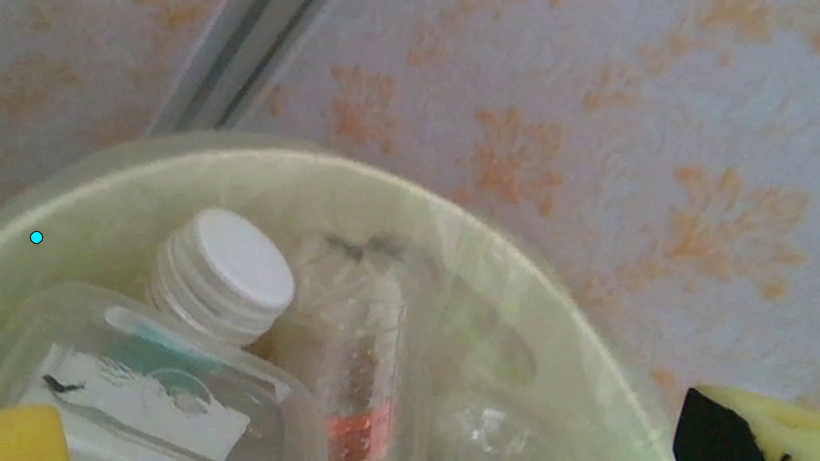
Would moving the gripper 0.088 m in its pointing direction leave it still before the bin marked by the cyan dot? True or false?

False

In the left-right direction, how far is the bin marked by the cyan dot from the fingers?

0.078 m left

